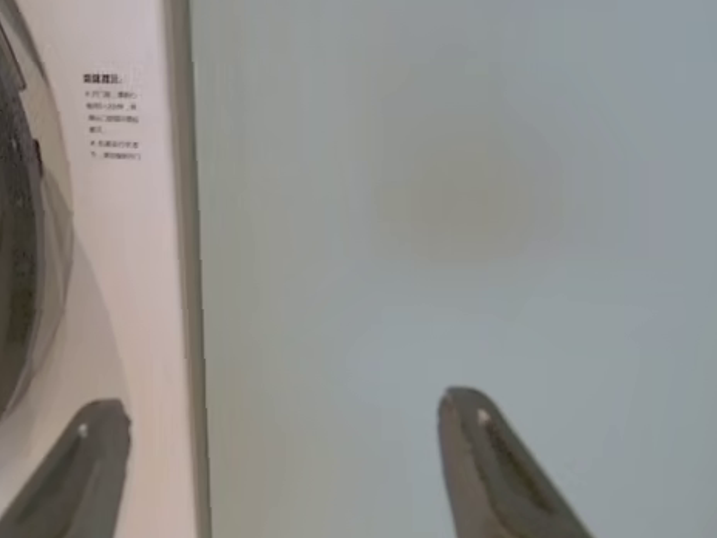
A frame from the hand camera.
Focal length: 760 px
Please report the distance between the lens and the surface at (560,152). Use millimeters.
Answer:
Depth: 417 millimeters.
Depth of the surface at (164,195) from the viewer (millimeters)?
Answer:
It's about 431 millimeters away.
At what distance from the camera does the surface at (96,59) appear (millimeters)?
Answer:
Roughly 402 millimeters.
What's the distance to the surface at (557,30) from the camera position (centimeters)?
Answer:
Roughly 39.3 centimeters.
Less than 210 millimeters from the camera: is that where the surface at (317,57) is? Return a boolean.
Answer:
false
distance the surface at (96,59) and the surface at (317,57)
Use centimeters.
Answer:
Roughly 11.8 centimeters.
